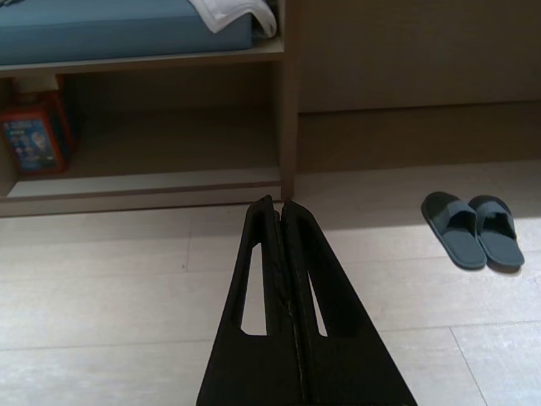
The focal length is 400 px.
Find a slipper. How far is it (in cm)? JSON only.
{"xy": [449, 214], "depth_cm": 101.9}
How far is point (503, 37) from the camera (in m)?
1.382
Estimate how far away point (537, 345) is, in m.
0.798
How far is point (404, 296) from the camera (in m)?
0.907
